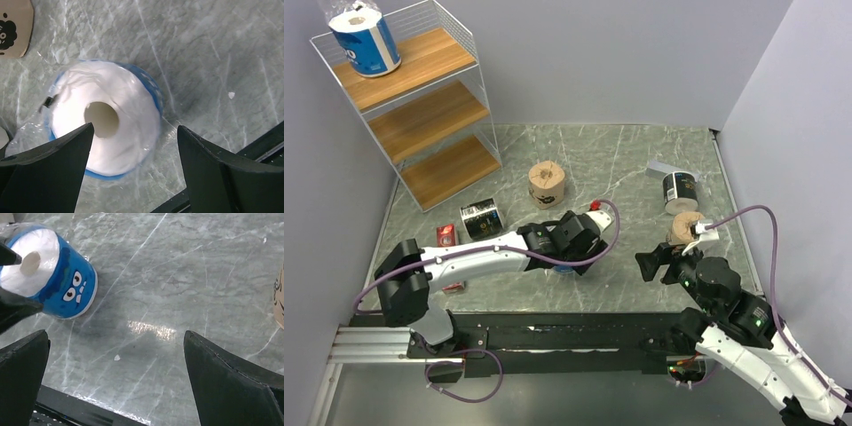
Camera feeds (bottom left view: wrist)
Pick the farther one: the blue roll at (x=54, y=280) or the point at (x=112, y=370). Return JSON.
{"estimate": "point at (x=112, y=370)"}
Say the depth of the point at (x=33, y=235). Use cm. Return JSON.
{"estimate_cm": 32.9}
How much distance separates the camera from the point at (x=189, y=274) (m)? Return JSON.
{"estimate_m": 0.362}
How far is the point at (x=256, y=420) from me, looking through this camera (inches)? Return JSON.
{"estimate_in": 2.8}
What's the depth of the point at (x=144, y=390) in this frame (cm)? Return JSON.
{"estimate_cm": 33.7}
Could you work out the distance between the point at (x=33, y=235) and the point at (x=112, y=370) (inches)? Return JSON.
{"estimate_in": 8.8}
